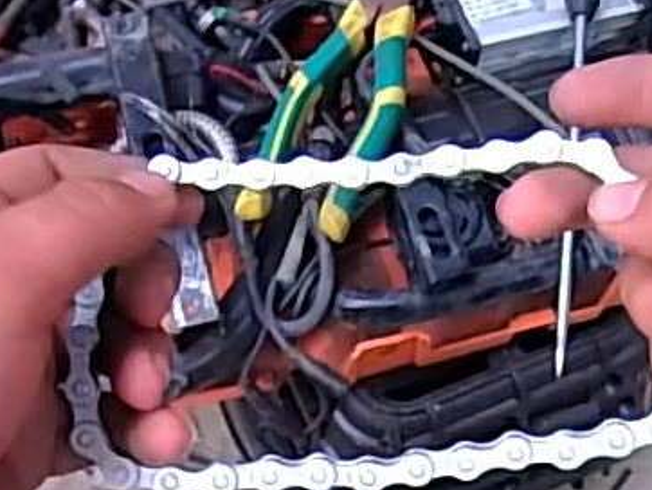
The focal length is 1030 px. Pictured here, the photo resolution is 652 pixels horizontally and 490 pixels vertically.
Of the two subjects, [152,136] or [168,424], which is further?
[152,136]

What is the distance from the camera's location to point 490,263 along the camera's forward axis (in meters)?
0.514

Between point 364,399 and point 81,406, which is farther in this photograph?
point 364,399

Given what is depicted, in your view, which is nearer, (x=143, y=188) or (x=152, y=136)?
(x=143, y=188)

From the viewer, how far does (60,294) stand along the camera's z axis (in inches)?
8.85

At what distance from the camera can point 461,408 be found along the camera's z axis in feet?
1.869

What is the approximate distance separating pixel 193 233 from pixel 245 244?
0.100 feet

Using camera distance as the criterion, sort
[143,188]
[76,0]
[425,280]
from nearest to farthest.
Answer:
1. [143,188]
2. [425,280]
3. [76,0]

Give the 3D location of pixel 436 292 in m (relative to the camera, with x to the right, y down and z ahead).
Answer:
(0.055, 0.023, 0.509)

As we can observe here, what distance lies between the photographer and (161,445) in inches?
10.13

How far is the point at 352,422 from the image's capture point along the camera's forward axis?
1.873 feet

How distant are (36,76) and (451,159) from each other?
375 mm

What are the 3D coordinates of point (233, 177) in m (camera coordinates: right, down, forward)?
(-0.025, -0.018, 0.276)

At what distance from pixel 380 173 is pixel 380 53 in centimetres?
27.3

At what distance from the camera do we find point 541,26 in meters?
0.567

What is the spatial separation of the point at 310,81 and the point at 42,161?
268mm

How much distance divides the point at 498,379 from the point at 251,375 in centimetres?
13.6

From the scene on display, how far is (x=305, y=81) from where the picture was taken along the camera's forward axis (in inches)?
20.77

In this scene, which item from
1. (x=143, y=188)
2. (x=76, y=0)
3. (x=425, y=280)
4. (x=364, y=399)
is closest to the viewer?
(x=143, y=188)

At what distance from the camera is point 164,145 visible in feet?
1.748

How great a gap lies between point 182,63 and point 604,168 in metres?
0.353

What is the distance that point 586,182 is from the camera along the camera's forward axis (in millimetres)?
260

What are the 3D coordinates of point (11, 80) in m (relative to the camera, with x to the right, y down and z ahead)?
(-0.175, -0.092, 0.577)
